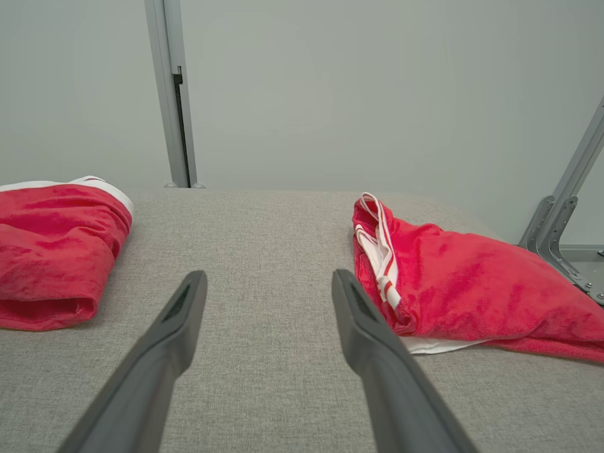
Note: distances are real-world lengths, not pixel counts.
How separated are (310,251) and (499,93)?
686 mm

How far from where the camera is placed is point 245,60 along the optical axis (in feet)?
2.119

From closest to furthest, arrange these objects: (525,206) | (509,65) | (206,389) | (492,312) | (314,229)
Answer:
1. (206,389)
2. (492,312)
3. (314,229)
4. (509,65)
5. (525,206)

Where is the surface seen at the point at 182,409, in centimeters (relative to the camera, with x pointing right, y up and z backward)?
(-6.8, -10.5, -17.1)

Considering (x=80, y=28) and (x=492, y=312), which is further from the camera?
(x=80, y=28)

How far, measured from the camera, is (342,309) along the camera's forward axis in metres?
0.098

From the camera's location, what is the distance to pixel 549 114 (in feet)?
2.564

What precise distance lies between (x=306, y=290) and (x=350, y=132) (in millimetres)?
570

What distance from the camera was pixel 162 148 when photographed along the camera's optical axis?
72.4 centimetres

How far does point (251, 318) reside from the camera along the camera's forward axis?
23.1 centimetres

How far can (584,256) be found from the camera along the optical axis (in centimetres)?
108.2

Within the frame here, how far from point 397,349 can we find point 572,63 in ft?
3.083

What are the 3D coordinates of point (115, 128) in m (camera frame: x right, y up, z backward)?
(-0.435, 0.230, -0.680)

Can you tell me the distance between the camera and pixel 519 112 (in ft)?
2.528

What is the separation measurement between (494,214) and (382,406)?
101.6 cm

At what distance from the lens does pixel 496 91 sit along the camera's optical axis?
2.423 feet

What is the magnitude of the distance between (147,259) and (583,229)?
48.76 inches

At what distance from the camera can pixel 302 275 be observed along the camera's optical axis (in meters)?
0.282

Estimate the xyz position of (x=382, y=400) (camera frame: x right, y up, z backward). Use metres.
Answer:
(0.017, -0.038, -0.070)

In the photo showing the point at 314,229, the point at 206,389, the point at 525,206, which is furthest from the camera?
the point at 525,206

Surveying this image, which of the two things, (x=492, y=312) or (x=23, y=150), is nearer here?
(x=492, y=312)

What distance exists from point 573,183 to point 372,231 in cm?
86.2

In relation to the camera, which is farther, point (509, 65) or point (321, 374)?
point (509, 65)
